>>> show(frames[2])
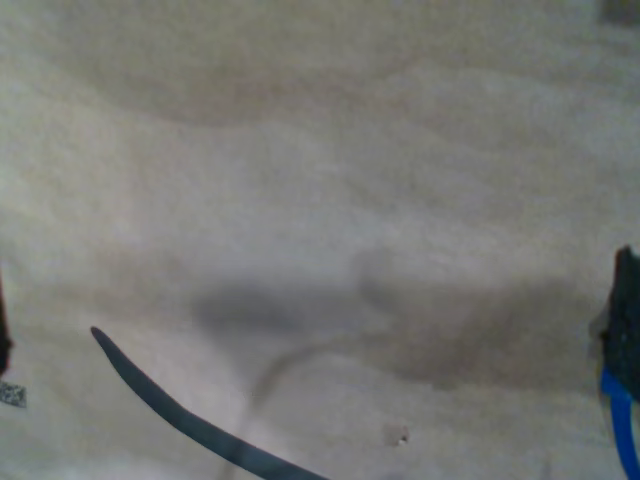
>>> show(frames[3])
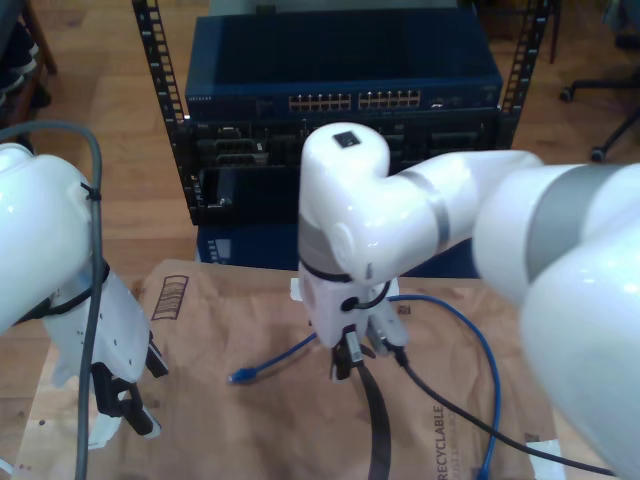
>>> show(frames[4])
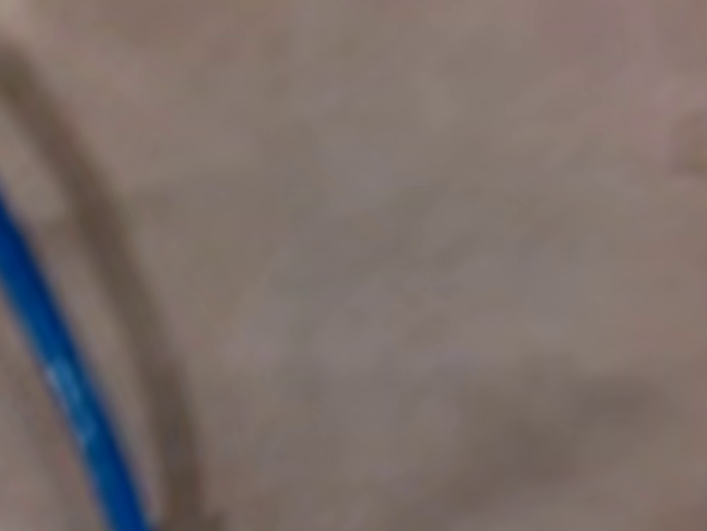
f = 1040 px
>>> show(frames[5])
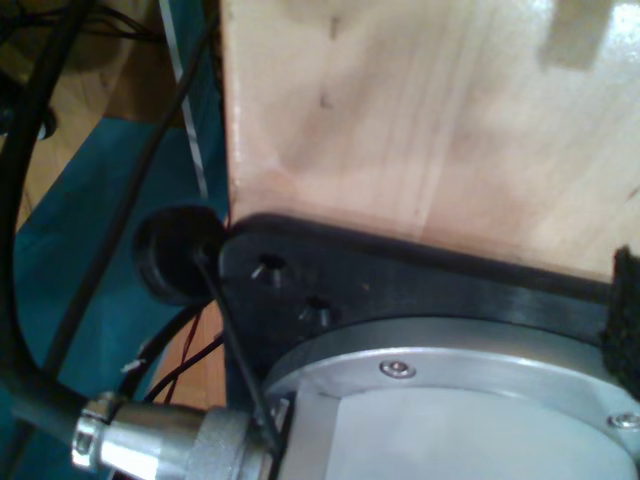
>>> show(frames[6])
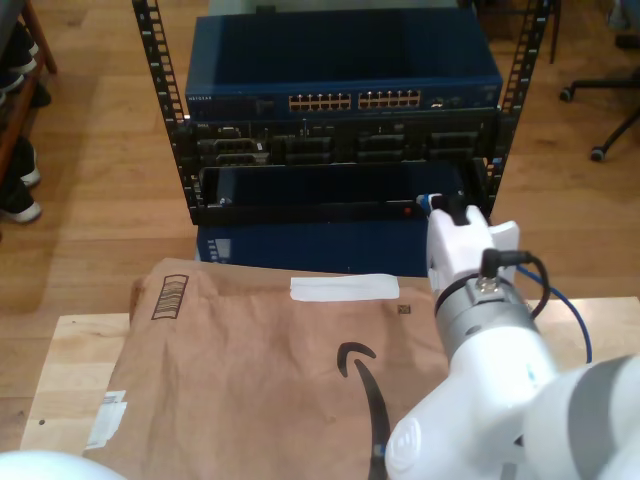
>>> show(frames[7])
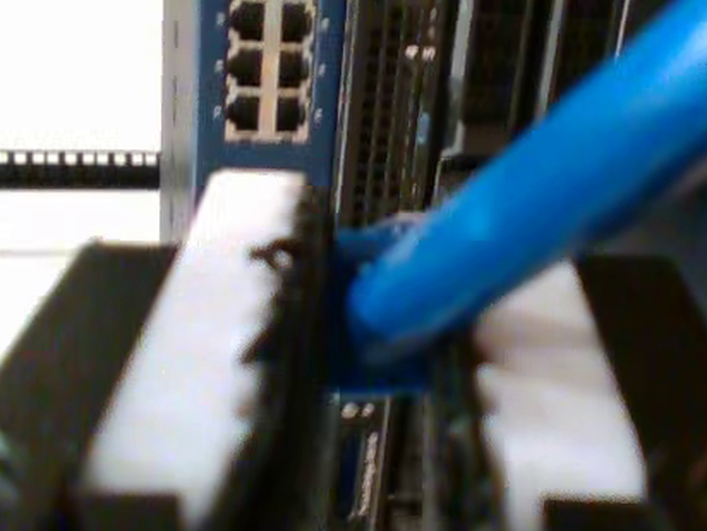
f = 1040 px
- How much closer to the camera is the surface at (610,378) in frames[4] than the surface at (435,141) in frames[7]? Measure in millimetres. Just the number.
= 99
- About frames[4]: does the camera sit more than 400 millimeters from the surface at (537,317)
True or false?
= false
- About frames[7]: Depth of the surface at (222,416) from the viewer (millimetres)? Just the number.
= 70
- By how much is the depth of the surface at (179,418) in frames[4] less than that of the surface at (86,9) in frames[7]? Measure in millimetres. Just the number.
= 2629
